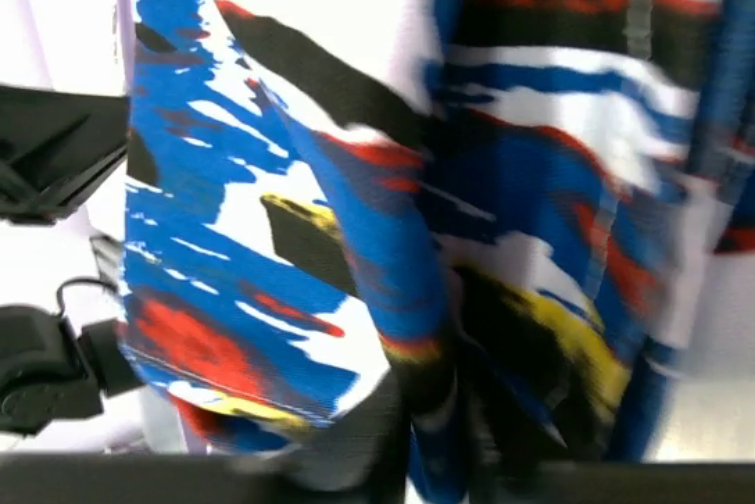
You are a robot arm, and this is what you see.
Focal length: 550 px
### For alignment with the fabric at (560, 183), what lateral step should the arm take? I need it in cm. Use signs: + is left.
-2.7

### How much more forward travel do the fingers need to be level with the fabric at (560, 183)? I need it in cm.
1.2

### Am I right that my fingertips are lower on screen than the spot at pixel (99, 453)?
no

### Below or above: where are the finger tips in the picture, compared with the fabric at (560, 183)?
below

